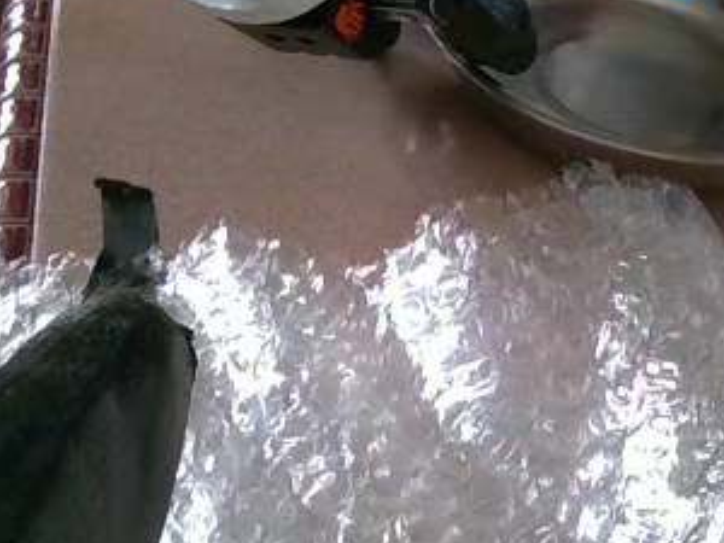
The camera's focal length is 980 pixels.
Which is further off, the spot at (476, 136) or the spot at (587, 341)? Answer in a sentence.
The spot at (476, 136) is farther.
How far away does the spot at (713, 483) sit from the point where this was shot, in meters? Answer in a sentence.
The spot at (713, 483) sits about 0.172m away.
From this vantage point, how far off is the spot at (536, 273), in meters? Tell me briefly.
Maybe 0.224m.
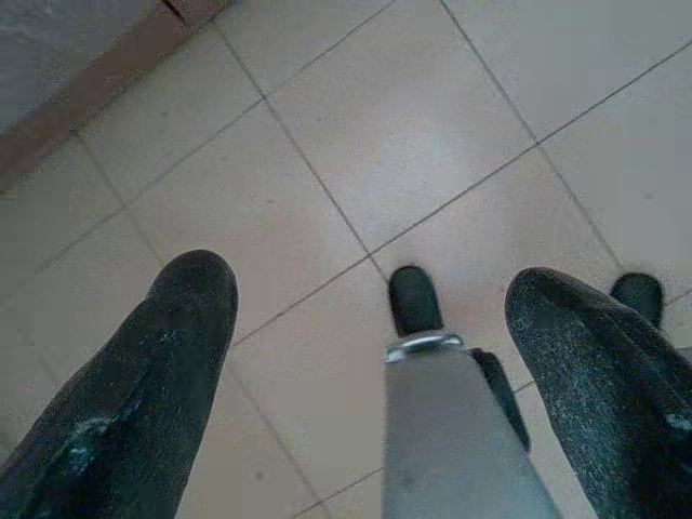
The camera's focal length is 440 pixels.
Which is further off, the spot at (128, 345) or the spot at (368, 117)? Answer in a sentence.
The spot at (368, 117) is farther.
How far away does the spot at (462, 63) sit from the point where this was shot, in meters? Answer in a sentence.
The spot at (462, 63) sits about 0.619m away.
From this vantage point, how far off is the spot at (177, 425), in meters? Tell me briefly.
Maybe 0.070m.
